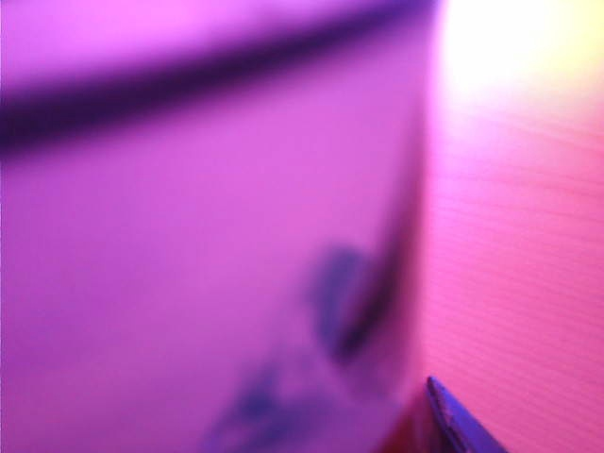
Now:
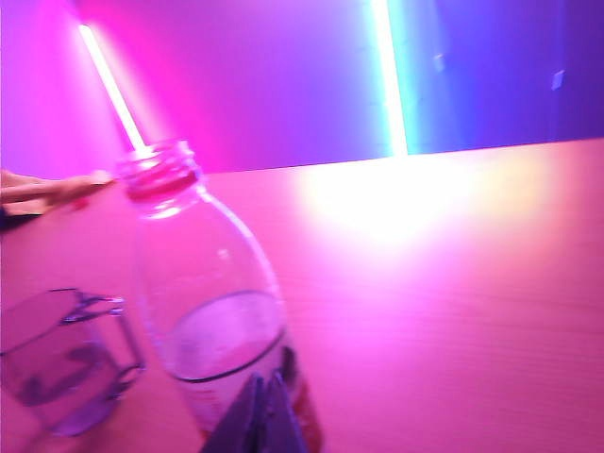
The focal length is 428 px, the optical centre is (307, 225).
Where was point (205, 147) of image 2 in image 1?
out of view
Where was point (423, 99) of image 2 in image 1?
out of view
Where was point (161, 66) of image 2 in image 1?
out of view
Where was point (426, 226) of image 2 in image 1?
[565, 30]
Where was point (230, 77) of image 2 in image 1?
out of view
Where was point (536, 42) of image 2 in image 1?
out of view
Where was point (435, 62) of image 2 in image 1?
out of view
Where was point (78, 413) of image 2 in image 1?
out of view
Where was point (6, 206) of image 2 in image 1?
out of view
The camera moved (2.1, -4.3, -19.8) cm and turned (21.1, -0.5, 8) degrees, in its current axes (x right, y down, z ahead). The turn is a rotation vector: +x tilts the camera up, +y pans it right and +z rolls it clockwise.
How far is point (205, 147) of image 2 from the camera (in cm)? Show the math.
In image 1: out of view, so can't triangulate
Estimated depth ≈ 230.4 cm
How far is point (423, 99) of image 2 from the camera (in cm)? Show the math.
In image 1: out of view, so can't triangulate
Estimated depth ≈ 177.7 cm
